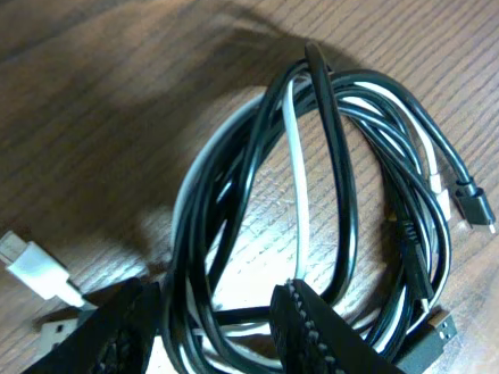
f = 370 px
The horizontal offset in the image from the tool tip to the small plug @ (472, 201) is 11 cm to the right.
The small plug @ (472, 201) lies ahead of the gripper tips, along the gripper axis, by 6 cm.
